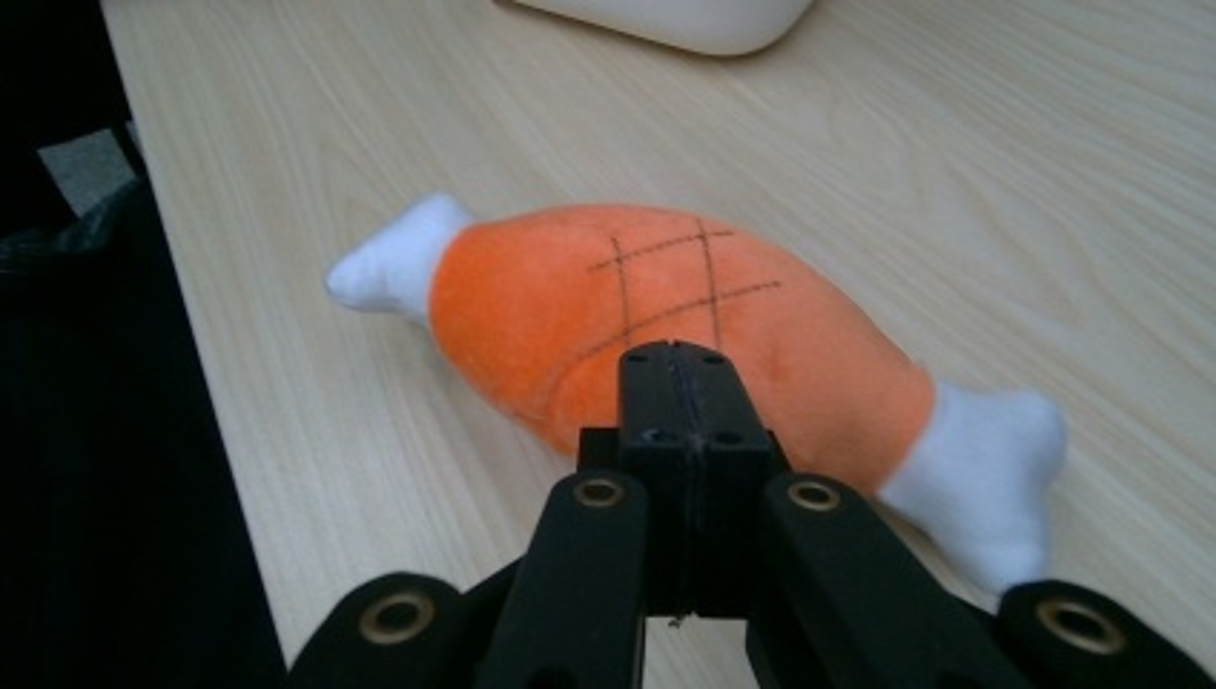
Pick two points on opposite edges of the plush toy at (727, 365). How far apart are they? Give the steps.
Real span ≈ 18.2 cm
Edge pixels: (358, 247), (1058, 471)
Span in the image = √((1058 - 358)² + (471 - 247)²) = 735 px
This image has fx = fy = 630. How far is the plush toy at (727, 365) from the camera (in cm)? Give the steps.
Depth = focal length × real span / span in the image = 630 × 18.2 / 735 = 15.6 cm
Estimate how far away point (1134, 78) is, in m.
0.237
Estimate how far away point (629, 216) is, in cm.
16.2
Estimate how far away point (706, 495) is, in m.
0.077
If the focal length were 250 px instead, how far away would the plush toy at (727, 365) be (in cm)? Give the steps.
Depth = focal length × real span / span in the image = 250 × 18.2 / 735 = 6.2 cm
